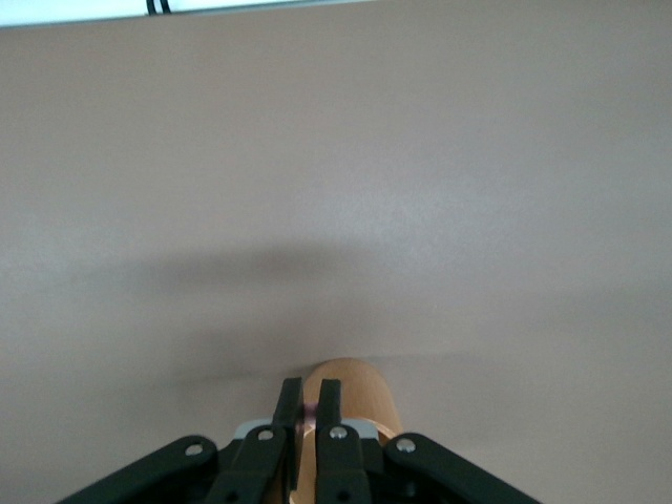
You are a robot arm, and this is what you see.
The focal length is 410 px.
Distance from the orange-brown cup @ <352, 394> to the point at <597, 482>?
0.259 m
Is the orange-brown cup @ <352, 394> nearer to the point the photo was taken from than the point at <544, 170>? (yes/no)
yes
Camera distance of the point at <537, 36>?
0.349 m
What is the Euclidean distance between the point at <231, 342> and the point at <544, 170>?
0.313 m
Which is further off, the point at <231, 456> or the point at <477, 289>?
the point at <477, 289>
